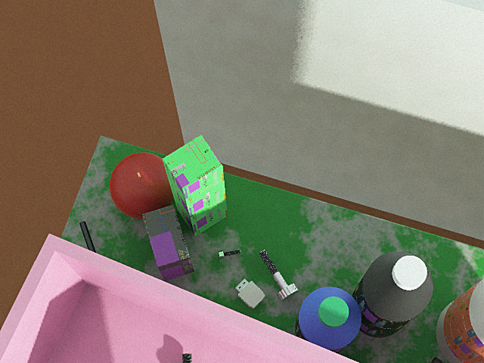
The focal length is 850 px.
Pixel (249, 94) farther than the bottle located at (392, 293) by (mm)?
543 mm
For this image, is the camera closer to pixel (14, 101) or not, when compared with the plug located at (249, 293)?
nope
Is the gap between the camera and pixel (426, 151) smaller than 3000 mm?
yep
